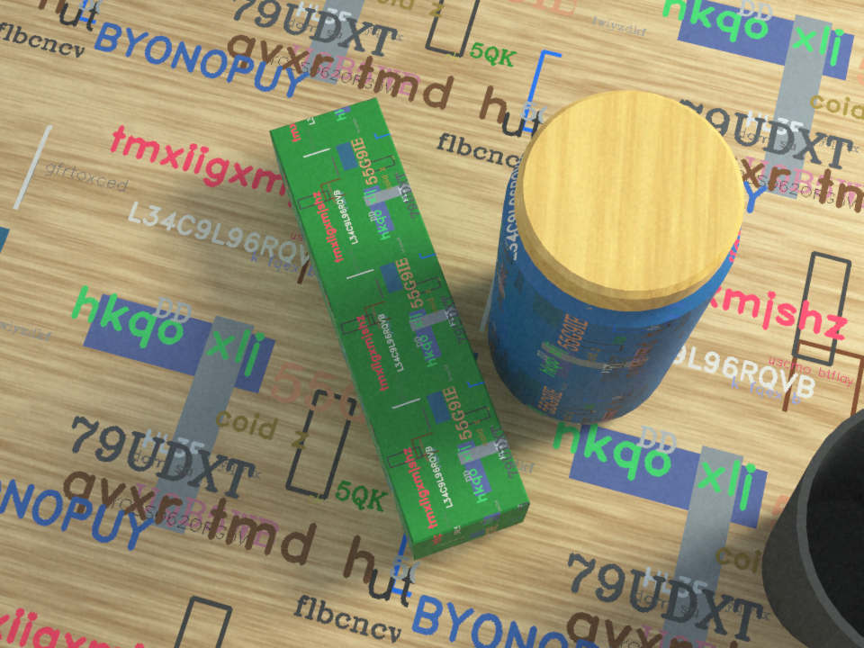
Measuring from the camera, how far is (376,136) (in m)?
0.516

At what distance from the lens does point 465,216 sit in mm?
551

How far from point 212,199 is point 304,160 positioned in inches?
2.39

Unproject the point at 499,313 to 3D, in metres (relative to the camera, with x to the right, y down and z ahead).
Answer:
(0.025, -0.004, 0.466)

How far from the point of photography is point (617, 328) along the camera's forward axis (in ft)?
1.306

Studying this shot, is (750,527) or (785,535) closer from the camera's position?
(785,535)

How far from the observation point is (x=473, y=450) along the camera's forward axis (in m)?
0.475

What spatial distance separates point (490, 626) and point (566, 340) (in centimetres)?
13.6

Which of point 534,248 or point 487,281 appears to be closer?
point 534,248

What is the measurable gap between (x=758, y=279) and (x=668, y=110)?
0.536 ft

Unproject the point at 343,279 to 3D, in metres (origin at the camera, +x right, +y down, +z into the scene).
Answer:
(-0.034, -0.017, 0.497)

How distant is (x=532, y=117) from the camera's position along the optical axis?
22.27 inches

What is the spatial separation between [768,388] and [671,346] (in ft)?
0.355

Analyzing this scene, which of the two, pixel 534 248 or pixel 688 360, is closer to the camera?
pixel 534 248

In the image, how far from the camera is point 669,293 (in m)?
0.382

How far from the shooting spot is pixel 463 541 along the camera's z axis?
50.1 cm

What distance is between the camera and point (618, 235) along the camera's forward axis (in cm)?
38.6
